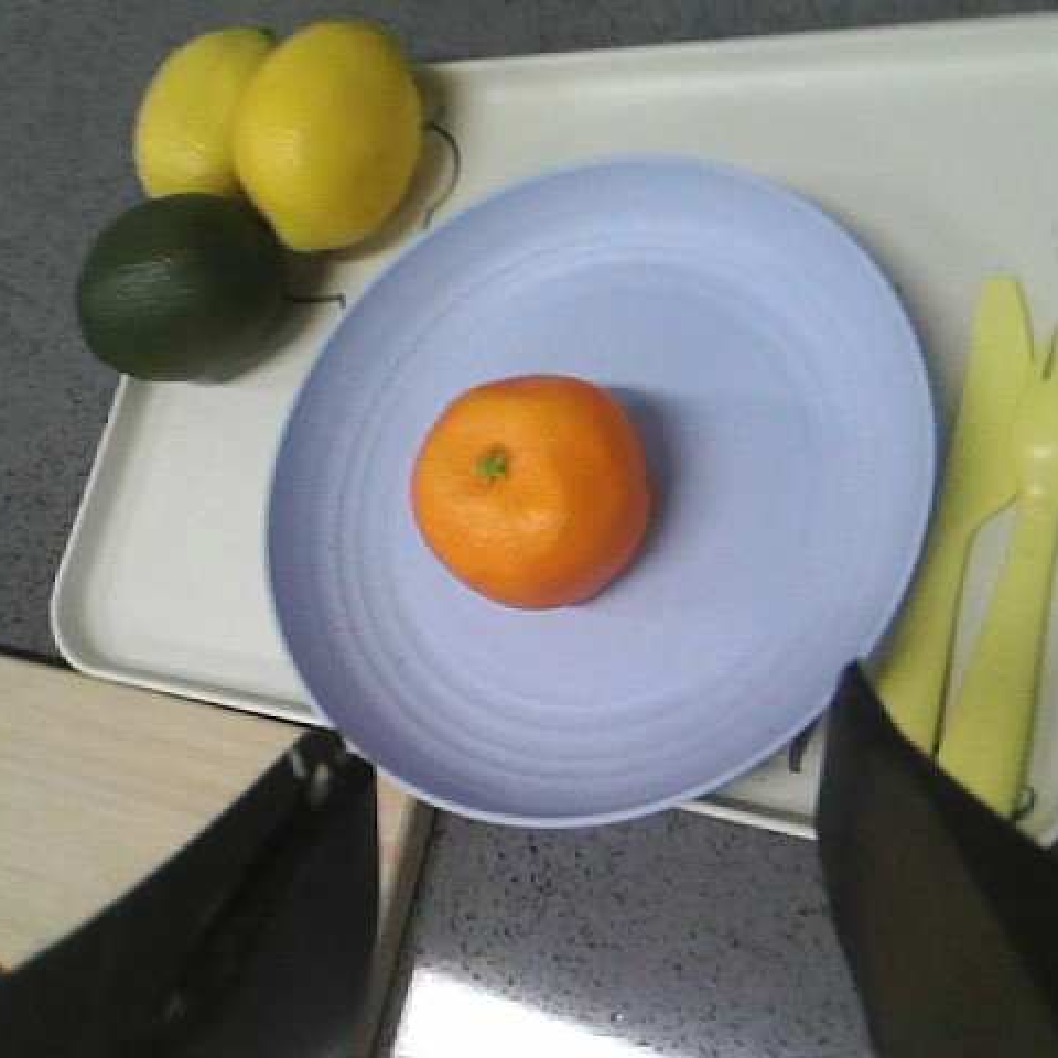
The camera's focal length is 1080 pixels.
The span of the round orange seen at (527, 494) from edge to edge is 7.2 cm.
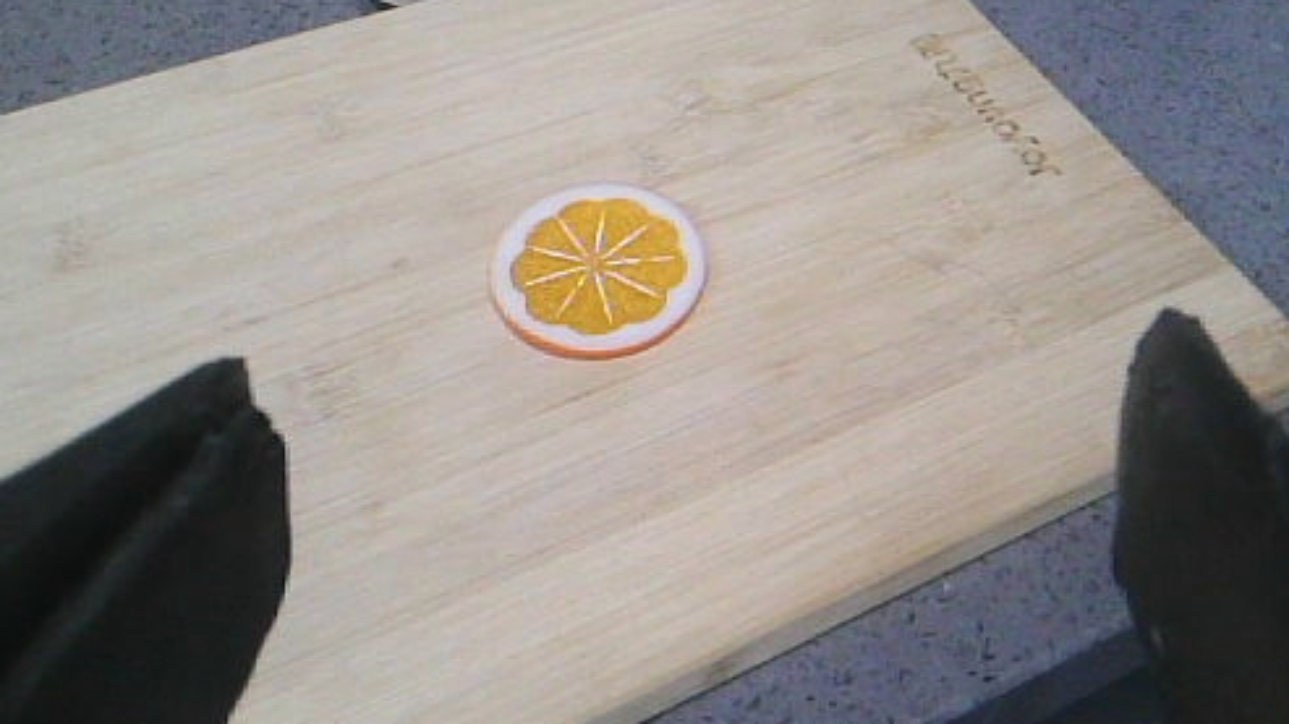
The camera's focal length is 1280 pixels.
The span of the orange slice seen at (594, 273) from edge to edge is 5.6 cm.
